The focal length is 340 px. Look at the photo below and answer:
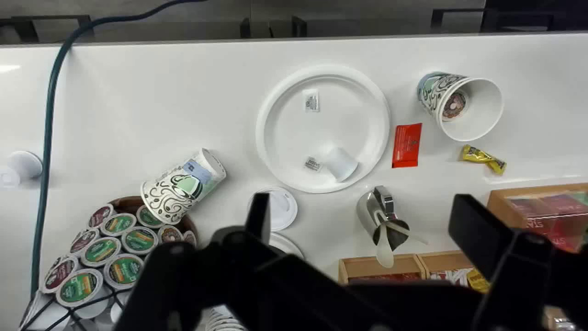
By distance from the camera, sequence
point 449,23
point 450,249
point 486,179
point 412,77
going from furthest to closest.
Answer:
1. point 449,23
2. point 450,249
3. point 486,179
4. point 412,77

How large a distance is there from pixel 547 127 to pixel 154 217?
70.2 centimetres

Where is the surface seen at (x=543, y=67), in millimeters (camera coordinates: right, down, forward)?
(408, -164, 556)

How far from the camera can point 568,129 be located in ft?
2.017

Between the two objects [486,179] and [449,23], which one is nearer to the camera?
[486,179]

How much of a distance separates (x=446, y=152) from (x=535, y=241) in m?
0.542

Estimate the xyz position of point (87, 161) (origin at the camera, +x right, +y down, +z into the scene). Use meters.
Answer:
(-0.346, -0.009, 0.561)

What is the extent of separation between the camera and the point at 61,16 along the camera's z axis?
40.89 inches

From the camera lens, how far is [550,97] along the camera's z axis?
583mm

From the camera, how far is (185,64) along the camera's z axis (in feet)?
1.662

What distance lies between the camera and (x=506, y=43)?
53.3cm

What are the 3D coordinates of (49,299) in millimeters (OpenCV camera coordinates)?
(-307, 165, 421)

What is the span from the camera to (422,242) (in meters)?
0.664

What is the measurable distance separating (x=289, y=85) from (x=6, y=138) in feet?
1.483

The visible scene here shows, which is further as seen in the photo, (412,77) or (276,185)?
(276,185)

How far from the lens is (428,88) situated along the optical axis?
504 millimetres

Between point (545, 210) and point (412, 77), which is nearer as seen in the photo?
point (412, 77)

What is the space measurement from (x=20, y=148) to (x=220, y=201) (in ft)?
1.068

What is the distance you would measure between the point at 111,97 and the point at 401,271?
23.96 inches

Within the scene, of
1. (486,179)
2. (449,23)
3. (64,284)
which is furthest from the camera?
(449,23)

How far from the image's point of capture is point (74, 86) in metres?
0.506

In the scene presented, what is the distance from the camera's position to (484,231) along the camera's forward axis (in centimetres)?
13.0

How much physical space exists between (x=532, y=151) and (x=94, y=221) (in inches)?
31.00
